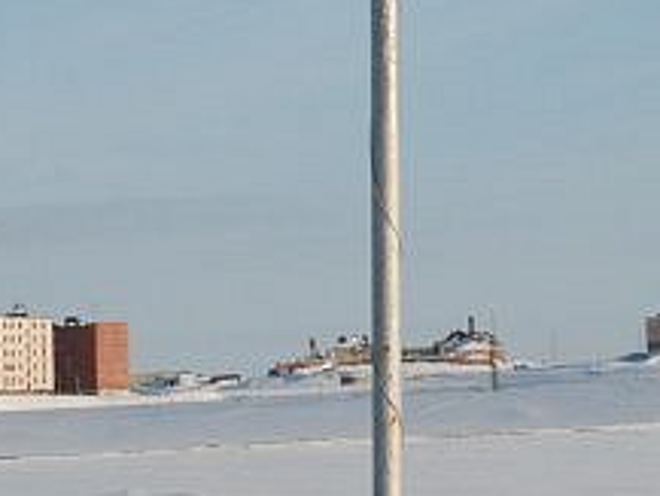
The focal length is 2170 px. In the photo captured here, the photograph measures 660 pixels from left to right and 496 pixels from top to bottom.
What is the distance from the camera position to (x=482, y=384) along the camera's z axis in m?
76.0

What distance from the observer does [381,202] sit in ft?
31.2

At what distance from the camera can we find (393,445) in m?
9.58

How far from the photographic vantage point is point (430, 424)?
169 feet
